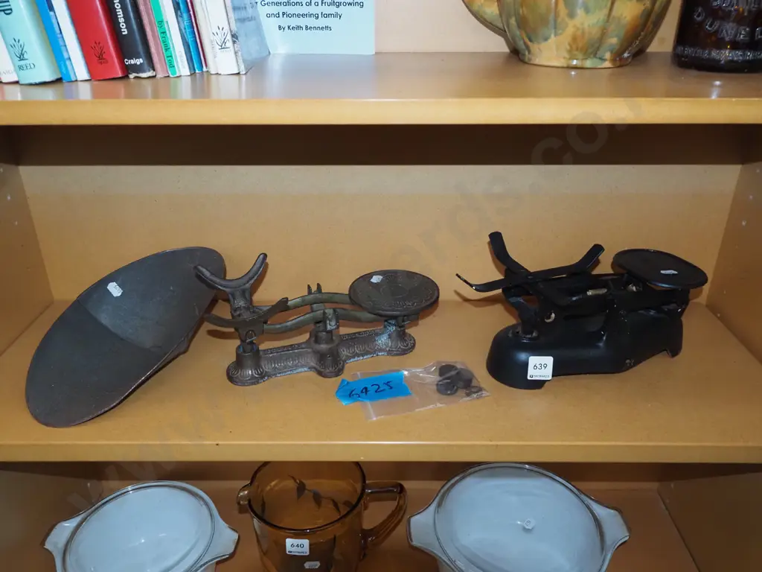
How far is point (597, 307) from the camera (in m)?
0.624
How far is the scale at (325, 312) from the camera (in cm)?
69.0
